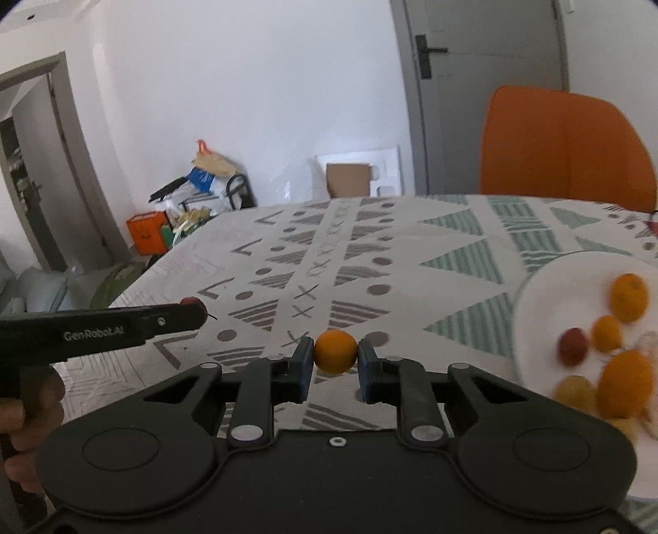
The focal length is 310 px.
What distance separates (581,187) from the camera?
506mm

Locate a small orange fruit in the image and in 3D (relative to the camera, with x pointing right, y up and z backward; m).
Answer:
(335, 350), at (-0.001, -0.032, -0.122)

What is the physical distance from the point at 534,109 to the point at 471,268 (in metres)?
0.508

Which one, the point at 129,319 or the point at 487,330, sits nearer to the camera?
the point at 129,319

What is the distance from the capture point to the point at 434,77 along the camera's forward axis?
1.205m

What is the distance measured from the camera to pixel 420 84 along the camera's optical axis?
124.6 centimetres

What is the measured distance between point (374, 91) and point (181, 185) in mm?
1289

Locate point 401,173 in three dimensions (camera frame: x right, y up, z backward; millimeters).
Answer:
(332, 519, -1546)

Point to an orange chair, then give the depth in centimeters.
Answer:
(564,148), 49.9 centimeters

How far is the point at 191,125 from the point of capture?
1.644 metres

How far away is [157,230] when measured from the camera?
201.3 centimetres

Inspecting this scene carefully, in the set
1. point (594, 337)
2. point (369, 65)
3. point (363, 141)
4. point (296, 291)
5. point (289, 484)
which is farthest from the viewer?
point (363, 141)

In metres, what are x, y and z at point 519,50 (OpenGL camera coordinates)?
(0.870, 1.065, -0.985)

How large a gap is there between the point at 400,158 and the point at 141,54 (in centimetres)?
190.8

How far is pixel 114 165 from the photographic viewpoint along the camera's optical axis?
193.1 cm

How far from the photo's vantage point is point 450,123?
132.1 cm

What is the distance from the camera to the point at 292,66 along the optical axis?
1.337 meters

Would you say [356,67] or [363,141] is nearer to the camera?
[356,67]

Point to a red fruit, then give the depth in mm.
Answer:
(573, 346), 146 mm

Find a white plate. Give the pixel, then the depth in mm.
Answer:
(547, 295), 178 mm

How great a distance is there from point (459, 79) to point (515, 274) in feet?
4.539
